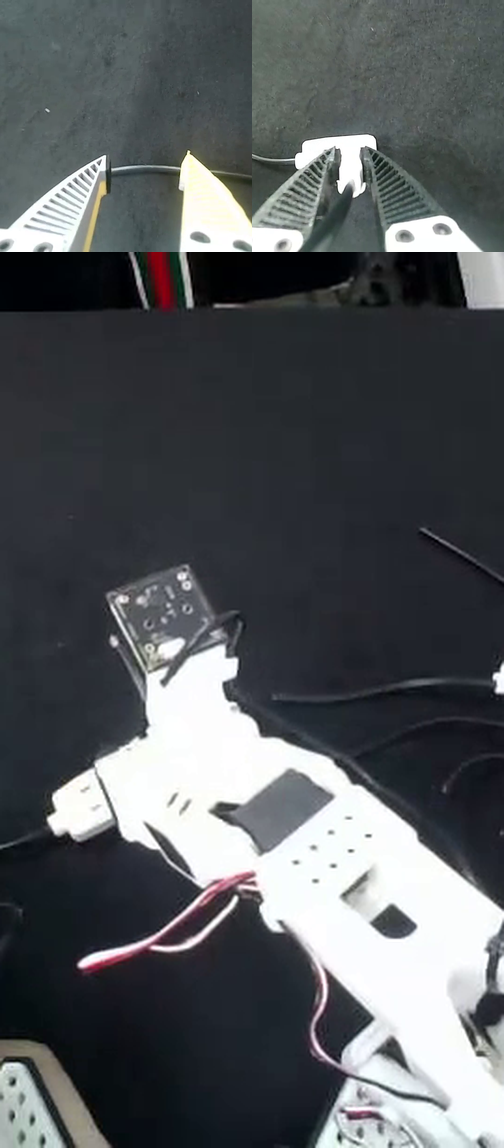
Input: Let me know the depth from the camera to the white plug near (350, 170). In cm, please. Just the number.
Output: 12.5
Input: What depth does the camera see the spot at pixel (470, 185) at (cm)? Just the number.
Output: 16.9
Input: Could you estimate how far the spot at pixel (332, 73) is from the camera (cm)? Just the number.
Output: 19.7
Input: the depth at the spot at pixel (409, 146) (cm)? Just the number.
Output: 17.9
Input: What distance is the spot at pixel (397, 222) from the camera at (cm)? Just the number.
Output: 8.4
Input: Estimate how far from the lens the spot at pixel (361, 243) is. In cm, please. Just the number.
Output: 17.1
